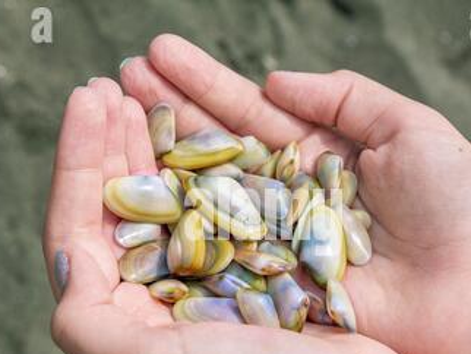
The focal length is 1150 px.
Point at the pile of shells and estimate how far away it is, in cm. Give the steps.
Location: (239, 228)
Endpoints: (104, 187), (367, 261)
Apparent size = √((367 - 104)² + (261 - 187)²) = 273 px
True size ≈ 10.1 cm
Depth = focal length × true size / apparent size = 1150 × 10.1 / 273 = 42.5 cm
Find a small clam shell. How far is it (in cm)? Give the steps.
Location: (323, 246)
Endpoints: (322, 205), (323, 287)
Apparent size = √((323 - 322)² + (287 - 205)²) = 82 px
True size ≈ 3.0 cm
Depth = focal length × true size / apparent size = 1150 × 3.0 / 82 = 42.1 cm
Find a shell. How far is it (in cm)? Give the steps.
Location: (204, 149)
Endpoints: (163, 160), (239, 142)
Apparent size = √((239 - 163)² + (160 - 142)²) = 78 px
True size ≈ 3.0 cm
Depth = focal length × true size / apparent size = 1150 × 3.0 / 78 = 44.2 cm
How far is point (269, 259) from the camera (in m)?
0.418
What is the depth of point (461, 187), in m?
0.416
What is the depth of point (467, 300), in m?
0.416
